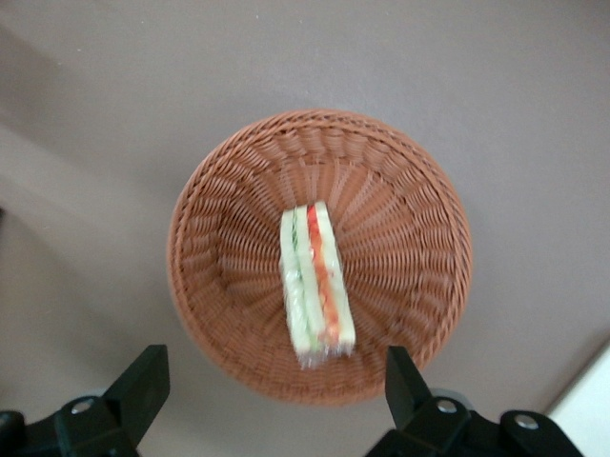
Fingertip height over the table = 0.25m
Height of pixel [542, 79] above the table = 0.00m
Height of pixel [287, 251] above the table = 0.07m
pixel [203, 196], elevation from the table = 0.05m
